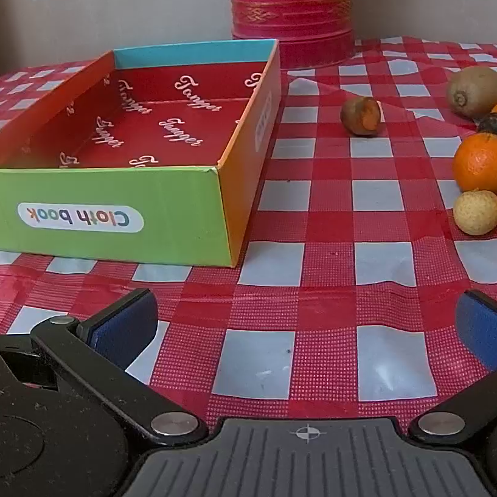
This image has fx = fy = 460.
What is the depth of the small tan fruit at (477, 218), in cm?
23.5
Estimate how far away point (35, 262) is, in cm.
22.4
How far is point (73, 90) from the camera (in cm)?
33.7
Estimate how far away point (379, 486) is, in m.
0.05
